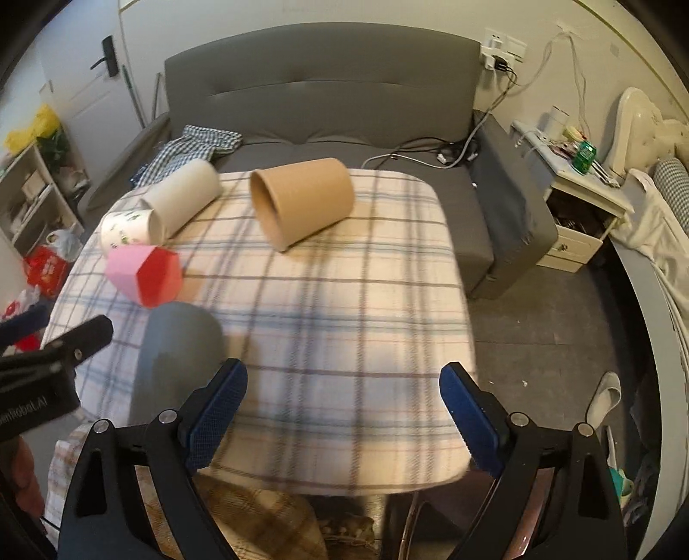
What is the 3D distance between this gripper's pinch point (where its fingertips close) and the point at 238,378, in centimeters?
5.4

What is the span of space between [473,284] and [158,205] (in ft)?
2.344

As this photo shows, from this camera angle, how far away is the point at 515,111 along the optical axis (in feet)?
2.304

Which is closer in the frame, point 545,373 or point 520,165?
point 520,165

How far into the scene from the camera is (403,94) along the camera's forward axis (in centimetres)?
65.7

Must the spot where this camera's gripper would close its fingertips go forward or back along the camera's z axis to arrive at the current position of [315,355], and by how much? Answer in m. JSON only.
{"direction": "forward", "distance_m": 0.088}

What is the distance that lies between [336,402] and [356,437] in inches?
1.27

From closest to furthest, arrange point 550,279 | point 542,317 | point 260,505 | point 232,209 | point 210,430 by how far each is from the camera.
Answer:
point 210,430
point 260,505
point 232,209
point 542,317
point 550,279

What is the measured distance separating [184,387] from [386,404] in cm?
15.1

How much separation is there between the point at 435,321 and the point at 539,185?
2.622 feet

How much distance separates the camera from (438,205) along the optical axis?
12.91 inches

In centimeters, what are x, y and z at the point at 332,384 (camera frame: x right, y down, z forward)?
(-1.0, 7.6, 20.3)

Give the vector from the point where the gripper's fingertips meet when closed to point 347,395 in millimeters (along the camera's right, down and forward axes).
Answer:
(1, 47, 69)

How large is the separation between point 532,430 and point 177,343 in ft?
0.667

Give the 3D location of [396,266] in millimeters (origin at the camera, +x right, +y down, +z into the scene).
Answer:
(53, -24, 269)

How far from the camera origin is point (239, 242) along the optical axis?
28.9 cm

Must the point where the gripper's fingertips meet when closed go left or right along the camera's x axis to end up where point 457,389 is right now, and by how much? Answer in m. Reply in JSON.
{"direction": "right", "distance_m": 0.042}

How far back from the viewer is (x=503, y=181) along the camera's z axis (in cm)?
54.7

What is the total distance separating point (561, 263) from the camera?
0.870m

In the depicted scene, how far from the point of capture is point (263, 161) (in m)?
0.753

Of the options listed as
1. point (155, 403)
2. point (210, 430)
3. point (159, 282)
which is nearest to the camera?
point (210, 430)

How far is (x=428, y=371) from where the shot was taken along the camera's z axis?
20.8 centimetres

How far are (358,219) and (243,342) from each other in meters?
0.189

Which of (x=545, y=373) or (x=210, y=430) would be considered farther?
(x=545, y=373)

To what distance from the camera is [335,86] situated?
2.183 feet

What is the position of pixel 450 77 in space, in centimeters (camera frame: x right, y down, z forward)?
(33.2, -66.4, 58.2)

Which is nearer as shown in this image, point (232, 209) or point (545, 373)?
point (232, 209)
